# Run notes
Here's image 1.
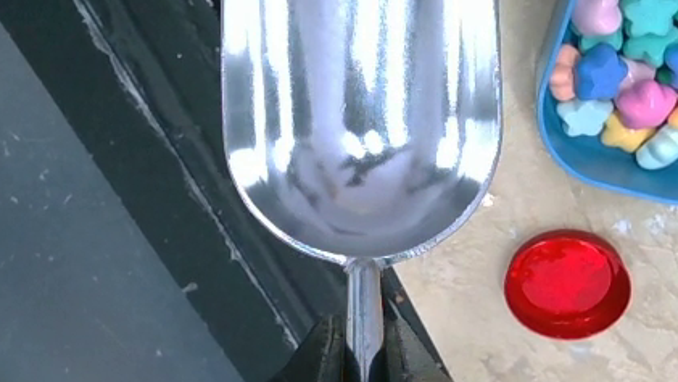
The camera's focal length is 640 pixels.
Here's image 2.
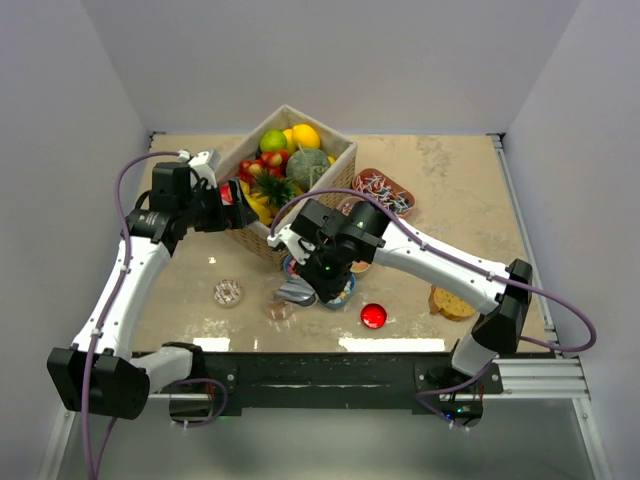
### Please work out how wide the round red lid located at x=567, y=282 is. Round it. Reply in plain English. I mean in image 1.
7 cm wide.

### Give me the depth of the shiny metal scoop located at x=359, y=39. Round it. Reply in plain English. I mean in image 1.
Depth: 13 cm.

